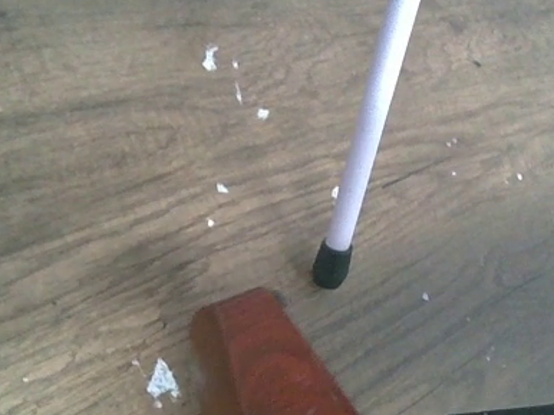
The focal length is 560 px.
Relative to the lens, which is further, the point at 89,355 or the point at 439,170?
the point at 439,170

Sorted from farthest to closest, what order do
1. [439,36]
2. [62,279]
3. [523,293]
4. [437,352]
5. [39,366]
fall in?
[439,36] > [523,293] > [437,352] > [62,279] > [39,366]

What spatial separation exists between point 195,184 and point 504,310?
0.740 feet

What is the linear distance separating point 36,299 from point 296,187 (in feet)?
0.529

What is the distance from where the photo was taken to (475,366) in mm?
347

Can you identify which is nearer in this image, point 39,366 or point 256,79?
point 39,366

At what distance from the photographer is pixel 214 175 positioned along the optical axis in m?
0.319

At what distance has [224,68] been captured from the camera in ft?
1.169

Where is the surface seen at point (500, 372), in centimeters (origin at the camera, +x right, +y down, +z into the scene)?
(14.3, 10.6, 35.4)

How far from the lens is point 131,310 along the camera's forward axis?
0.868 ft

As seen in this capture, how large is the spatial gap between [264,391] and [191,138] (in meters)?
0.172

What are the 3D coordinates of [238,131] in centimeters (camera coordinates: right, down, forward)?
(-2.3, -4.4, 34.0)

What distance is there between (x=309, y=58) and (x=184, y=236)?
0.168 meters

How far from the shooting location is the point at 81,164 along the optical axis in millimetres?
285

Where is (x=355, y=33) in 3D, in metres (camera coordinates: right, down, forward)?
(0.057, -0.126, 0.427)

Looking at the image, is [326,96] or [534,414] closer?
[534,414]

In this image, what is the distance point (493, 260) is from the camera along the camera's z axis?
394mm

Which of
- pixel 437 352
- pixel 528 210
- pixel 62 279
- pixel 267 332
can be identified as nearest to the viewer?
pixel 267 332

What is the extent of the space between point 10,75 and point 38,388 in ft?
0.521

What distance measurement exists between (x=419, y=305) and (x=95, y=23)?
0.253 m

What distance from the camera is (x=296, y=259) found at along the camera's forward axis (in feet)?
1.050

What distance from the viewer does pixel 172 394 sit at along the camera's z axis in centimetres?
25.7

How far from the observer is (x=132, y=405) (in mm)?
246
